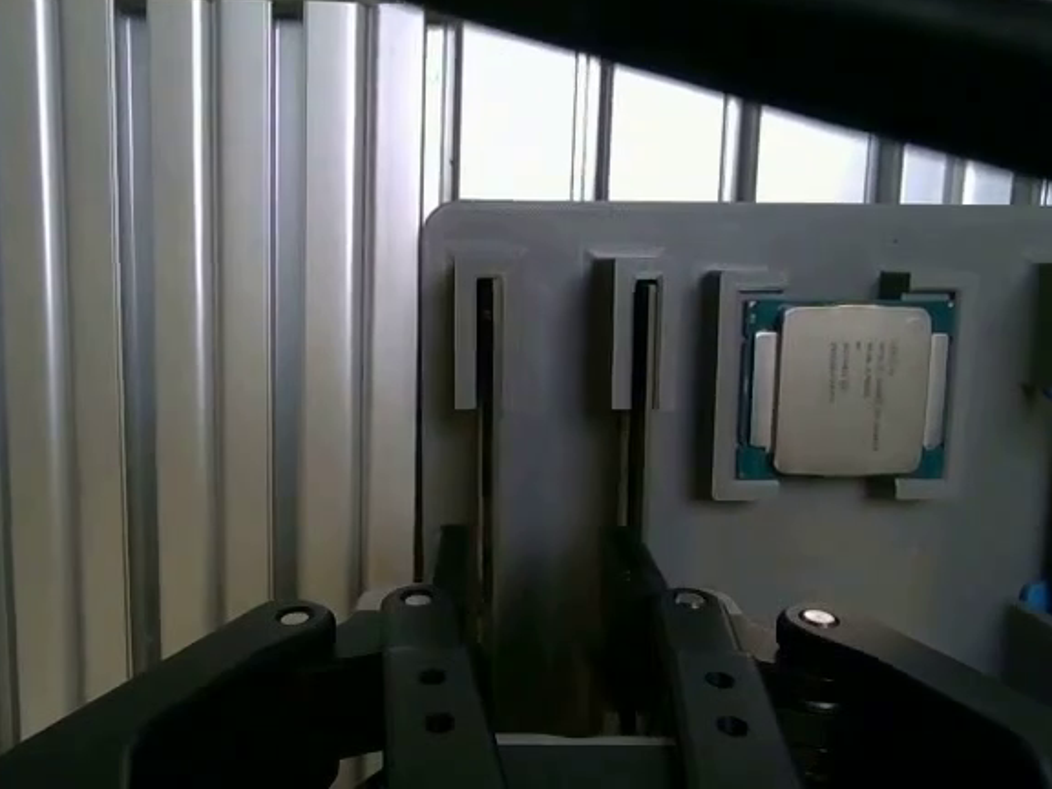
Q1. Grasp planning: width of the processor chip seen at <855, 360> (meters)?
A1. It's about 0.038 m across.

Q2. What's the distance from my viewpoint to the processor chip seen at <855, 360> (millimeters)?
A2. About 176 mm from the camera.

